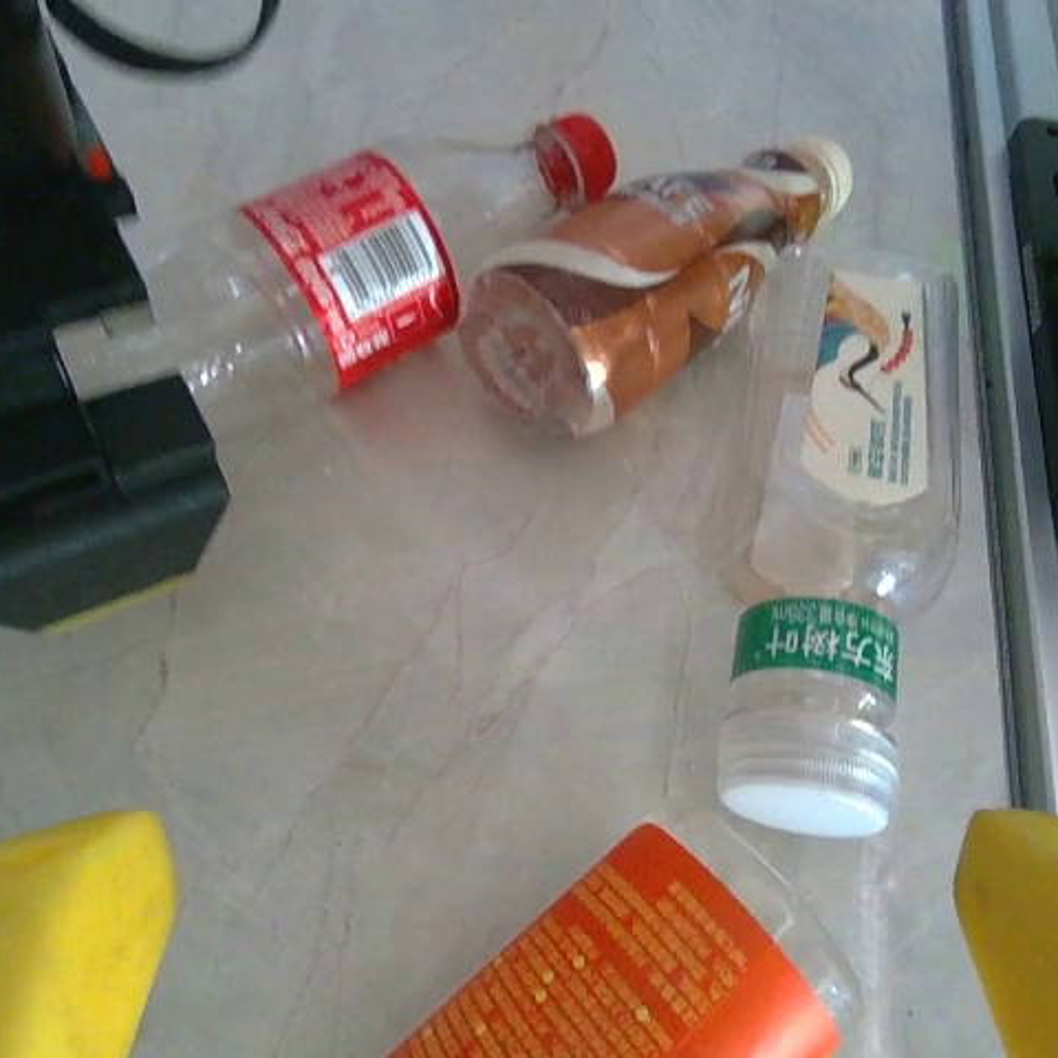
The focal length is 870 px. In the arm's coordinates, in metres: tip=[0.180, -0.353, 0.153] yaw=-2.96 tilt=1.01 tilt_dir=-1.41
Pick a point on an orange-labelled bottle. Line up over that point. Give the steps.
Orange-labelled bottle: at (627, 979)
Spot straight below the gripper: (547, 946)
Gap right in the picture ≈ 0.014 m
Gap up in the picture ≈ -0.006 m
Picture right, in the arm's axes = (cos(yaw), sin(yaw)) = (cos(-2.96), sin(-2.96)) = (-0.984, -0.181)
Picture up, in the arm's axes = (-sin(yaw), cos(yaw)) = (0.181, -0.984)
Move = gap right × picture right + gap up × picture up = 0.014 × (-0.984, -0.181) + (-0.006) × (0.181, -0.984) = (-0.015, 0.003) m
New position = tip + move = (0.180, -0.353) + (-0.015, 0.003) = (0.165, -0.350) m
Distance to move = √((-0.015)² + 0.003²) = 0.015 m
Lined up before the move (within 0.02 m)? 0.015 < 0.02, so yes
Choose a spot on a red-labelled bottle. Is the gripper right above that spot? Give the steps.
Red-labelled bottle: at (340, 252)
Spot straight below the gripper: (547, 946)
Gap right in the picture ≈ -0.059 m
Gap up in the picture ≈ 0.177 m
Picture right, in the arm's axes = (cos(yaw), sin(yaw)) = (cos(-2.96), sin(-2.96)) = (-0.984, -0.181)
Picture up, in the arm's axes = (-sin(yaw), cos(yaw)) = (0.181, -0.984)
Move = gap right × picture right + gap up × picture up = -0.059 × (-0.984, -0.181) + 0.177 × (0.181, -0.984) = (0.090, -0.163) m
New position = tip + move = (0.180, -0.353) + (0.090, -0.163) = (0.270, -0.516) m
Distance to move = √(0.090² + (-0.163)²) = 0.186 m
Lined up (within 0.02 m)? 0.186 ≥ 0.02, so no
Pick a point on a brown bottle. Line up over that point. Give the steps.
Brown bottle: at (627, 320)
Spot straight below the gripper: (547, 946)
Gap right in the picture ≈ 0.022 m
Gap up in the picture ≈ 0.157 m
Picture right, in the arm's axes = (cos(yaw), sin(yaw)) = (cos(-2.96), sin(-2.96)) = (-0.984, -0.181)
Picture up, in the arm's axes = (-sin(yaw), cos(yaw)) = (0.181, -0.984)
Move = gap right × picture right + gap up × picture up = 0.022 × (-0.984, -0.181) + 0.157 × (0.181, -0.984) = (0.007, -0.158) m
New position = tip + move = (0.180, -0.353) + (0.007, -0.158) = (0.187, -0.511) m
Distance to move = √(0.007² + (-0.158)²) = 0.158 m
Lined up before the move (within 0.02 m)? 0.158 ≥ 0.02, so no
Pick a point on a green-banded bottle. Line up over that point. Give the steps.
Green-banded bottle: at (836, 640)
Spot straight below the gripper: (547, 946)
Gap right in the picture ≈ 0.067 m
Gap up in the picture ≈ 0.065 m
Picture right, in the arm's axes = (cos(yaw), sin(yaw)) = (cos(-2.96), sin(-2.96)) = (-0.984, -0.181)
Picture up, in the arm's axes = (-sin(yaw), cos(yaw)) = (0.181, -0.984)
Move = gap right × picture right + gap up × picture up = 0.067 × (-0.984, -0.181) + 0.065 × (0.181, -0.984) = (-0.054, -0.076) m
New position = tip + move = (0.180, -0.353) + (-0.054, -0.076) = (0.126, -0.429) m
Distance to move = √((-0.054)² + (-0.076)²) = 0.093 m
Lined up before the move (within 0.02 m)? 0.093 ≥ 0.02, so no
